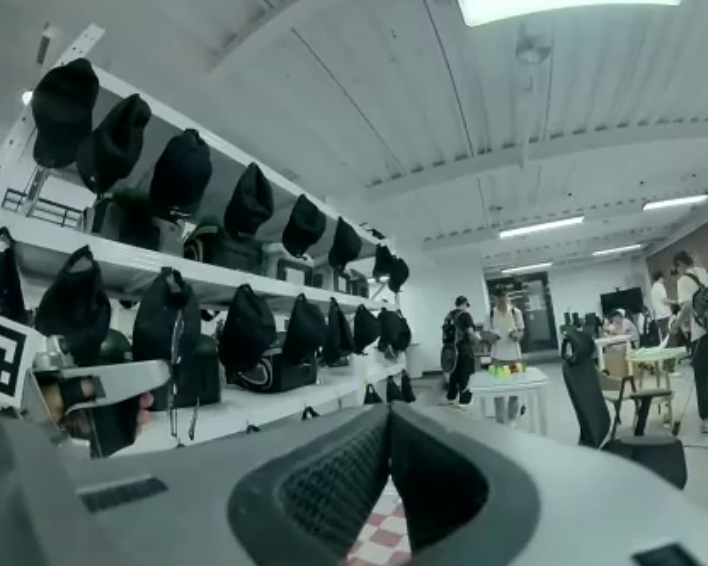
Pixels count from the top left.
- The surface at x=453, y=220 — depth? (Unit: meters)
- 3.58 metres.
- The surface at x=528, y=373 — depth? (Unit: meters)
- 1.89 metres.
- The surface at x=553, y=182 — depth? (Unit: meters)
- 2.43 metres.
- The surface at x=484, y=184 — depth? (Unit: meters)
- 2.64 metres.
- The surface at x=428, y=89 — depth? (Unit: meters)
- 1.51 metres.
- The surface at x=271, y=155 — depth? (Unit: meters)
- 2.20 metres.
